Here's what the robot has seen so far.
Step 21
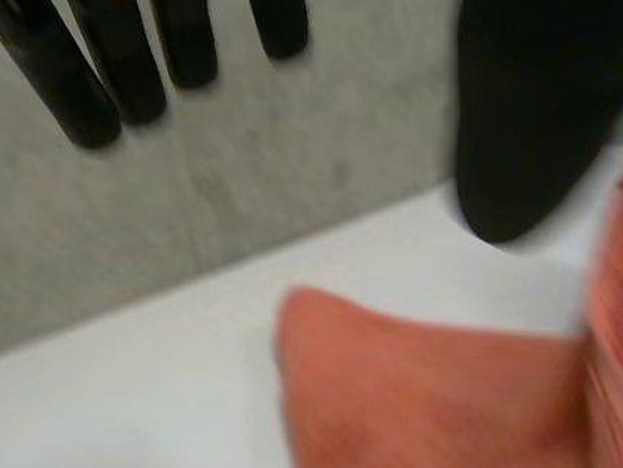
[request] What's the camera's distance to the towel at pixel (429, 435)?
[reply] 39.0 centimeters
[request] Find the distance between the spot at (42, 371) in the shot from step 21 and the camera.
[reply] 56.2 centimeters
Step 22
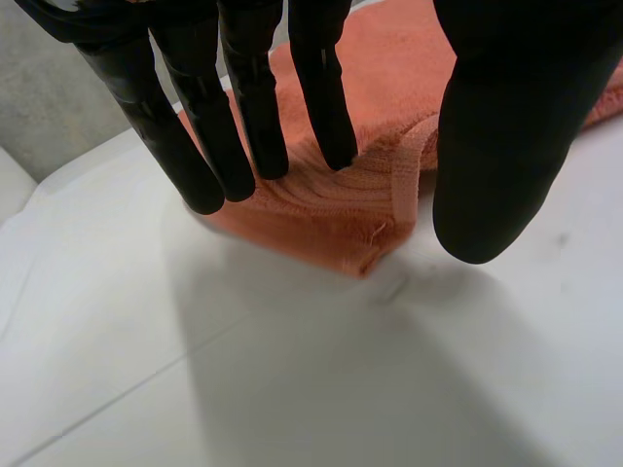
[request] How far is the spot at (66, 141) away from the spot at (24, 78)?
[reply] 9.2 centimeters
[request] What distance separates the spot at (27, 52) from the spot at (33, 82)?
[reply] 3.7 centimeters
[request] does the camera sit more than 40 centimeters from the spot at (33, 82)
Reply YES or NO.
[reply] YES
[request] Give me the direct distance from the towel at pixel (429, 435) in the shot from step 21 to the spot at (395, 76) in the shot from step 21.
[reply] 54.3 centimeters
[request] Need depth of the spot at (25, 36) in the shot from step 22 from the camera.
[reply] 49.9 centimeters
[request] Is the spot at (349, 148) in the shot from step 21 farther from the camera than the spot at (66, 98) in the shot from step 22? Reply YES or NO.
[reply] YES
